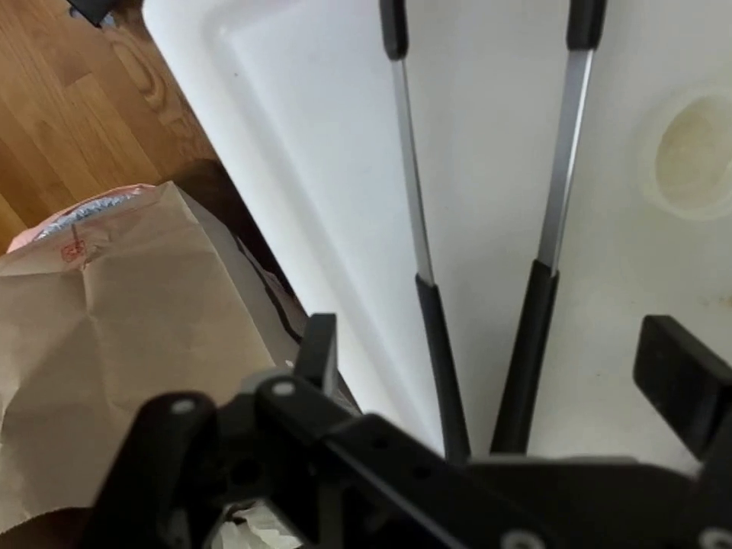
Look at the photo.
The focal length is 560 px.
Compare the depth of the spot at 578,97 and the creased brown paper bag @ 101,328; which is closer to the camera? the spot at 578,97
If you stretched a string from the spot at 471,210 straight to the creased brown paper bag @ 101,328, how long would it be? roughly 32.6 centimeters
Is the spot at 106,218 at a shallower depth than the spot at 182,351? no
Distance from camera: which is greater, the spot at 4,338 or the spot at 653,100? the spot at 4,338
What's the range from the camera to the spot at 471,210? roughly 21.3 centimeters
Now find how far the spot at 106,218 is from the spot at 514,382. roughly 52.4 centimeters
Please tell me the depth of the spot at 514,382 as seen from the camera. roughly 22.1 centimeters
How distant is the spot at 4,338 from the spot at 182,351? roughly 14.0 centimeters
